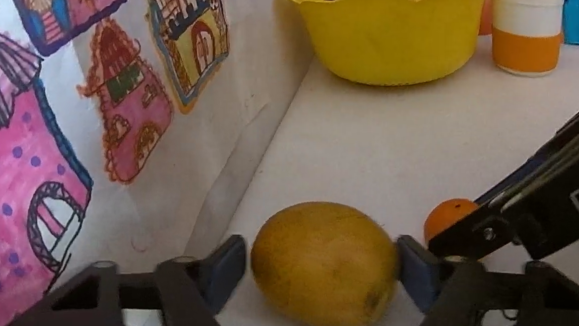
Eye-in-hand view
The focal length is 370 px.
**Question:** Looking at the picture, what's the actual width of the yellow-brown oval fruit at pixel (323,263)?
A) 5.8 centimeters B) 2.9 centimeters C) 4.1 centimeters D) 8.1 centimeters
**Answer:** A

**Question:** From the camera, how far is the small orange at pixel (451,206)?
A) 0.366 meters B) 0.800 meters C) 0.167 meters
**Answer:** C

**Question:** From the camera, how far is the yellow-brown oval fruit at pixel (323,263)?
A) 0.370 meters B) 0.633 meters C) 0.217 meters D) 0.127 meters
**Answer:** D

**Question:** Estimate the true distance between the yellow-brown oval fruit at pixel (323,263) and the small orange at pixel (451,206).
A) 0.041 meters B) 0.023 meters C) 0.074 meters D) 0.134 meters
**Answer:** C

